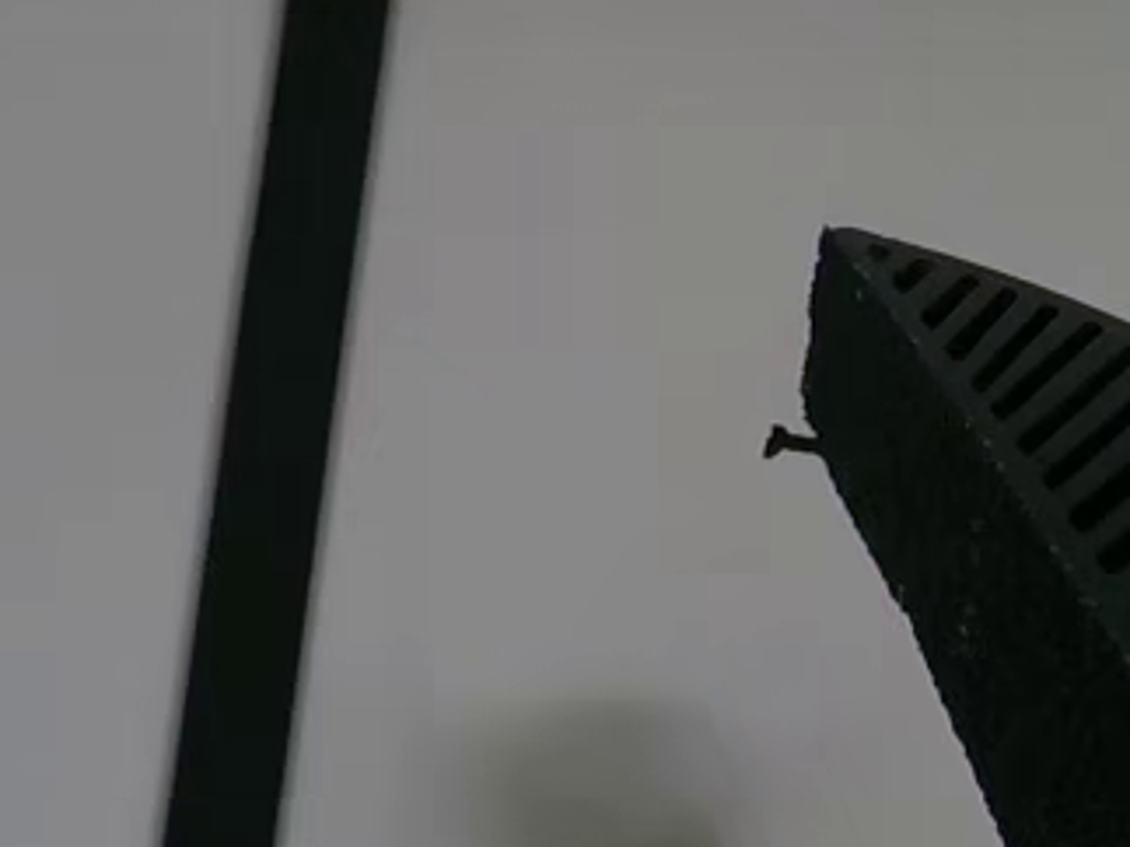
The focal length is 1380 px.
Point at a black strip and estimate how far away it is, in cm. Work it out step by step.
Location: (236, 729)
Edge pixels: (242, 287), (349, 302)
Size in the image = √((349 - 242)² + (302 - 287)²) = 108 px
Physical size ≈ 2.3 cm
Depth = focal length · physical size / size in the image = 1380 · 2.3 / 108 = 29.4 cm
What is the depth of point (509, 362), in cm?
29.7
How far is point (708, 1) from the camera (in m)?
0.312
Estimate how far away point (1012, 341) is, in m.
0.097
